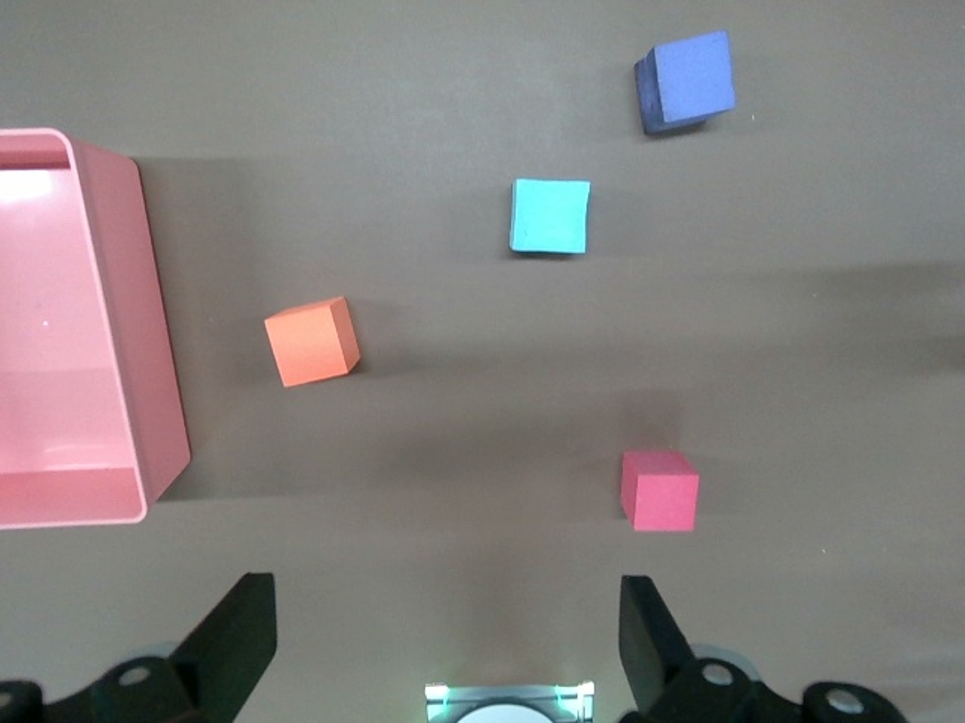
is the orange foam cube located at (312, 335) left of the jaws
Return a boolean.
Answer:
true
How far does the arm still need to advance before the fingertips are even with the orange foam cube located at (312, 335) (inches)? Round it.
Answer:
approx. 14 inches
